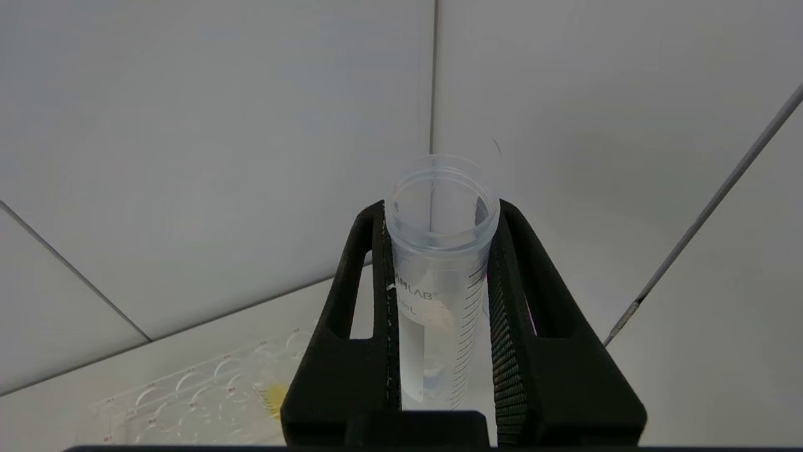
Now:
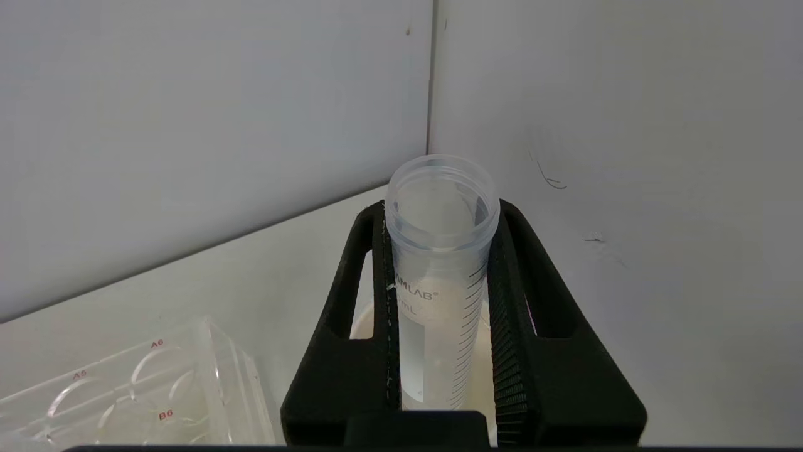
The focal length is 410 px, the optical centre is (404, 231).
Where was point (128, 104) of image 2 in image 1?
[285, 217]
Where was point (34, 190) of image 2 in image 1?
[233, 257]
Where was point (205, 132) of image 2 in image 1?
[314, 228]
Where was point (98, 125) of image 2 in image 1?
[270, 227]
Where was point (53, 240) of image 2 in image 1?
[230, 283]
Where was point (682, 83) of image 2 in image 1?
hidden
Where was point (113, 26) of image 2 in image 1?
[290, 188]
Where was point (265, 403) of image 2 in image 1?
hidden
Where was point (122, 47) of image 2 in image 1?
[290, 195]
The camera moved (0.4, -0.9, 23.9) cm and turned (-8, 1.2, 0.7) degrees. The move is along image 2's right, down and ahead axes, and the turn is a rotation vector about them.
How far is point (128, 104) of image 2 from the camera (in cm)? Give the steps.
Same point in image 1: (285, 217)
Lens distortion: small
Without the rotation = (285, 217) rotated by (8, -1.2, -0.7) degrees = (273, 160)
Parallax in x = 273 - 128 = 145 px
Pixels from centre = 273 - 404 = -131 px
Depth = (focal length * move right - pixels from centre * move ahead) / parallax = (410 * 0.4 - (-131) * 23.9) / 145 = (164 - (-3130.9)) / 145 = 3294.9 / 145 = 22.7 cm
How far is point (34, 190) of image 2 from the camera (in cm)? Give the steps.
Same point in image 1: (233, 257)
Lens distortion: small
Without the rotation = (233, 257) rotated by (8, -1.2, -0.7) degrees = (223, 202)
Parallax in x = 223 - 34 = 189 px
Pixels from centre = 223 - 404 = -181 px
Depth = (focal length * move right - pixels from centre * move ahead) / parallax = (410 * 0.4 - (-181) * 23.9) / 189 = (164 - (-4325.9)) / 189 = 4489.9 / 189 = 23.8 cm
